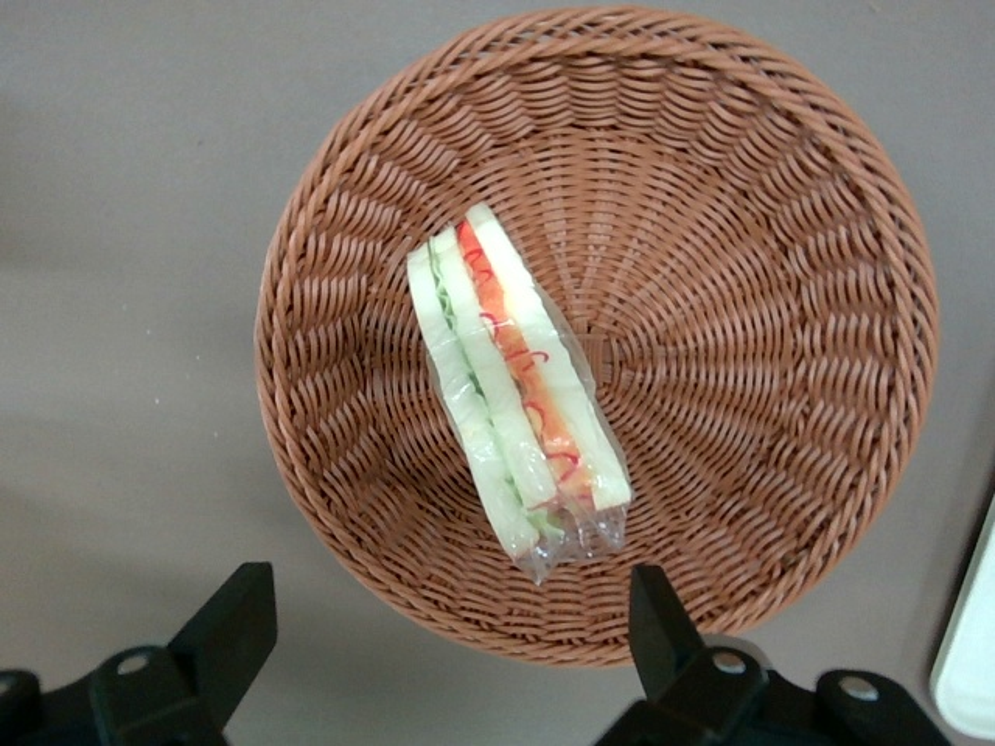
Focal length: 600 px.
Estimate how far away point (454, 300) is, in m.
0.246
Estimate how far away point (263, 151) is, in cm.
29.7
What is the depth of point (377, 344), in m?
0.307
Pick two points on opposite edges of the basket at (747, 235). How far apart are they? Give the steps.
True size ≈ 28.9 cm
Edge pixels: (264, 425), (924, 240)
Size in the image = √((924 - 264)² + (425 - 240)²) = 685 px
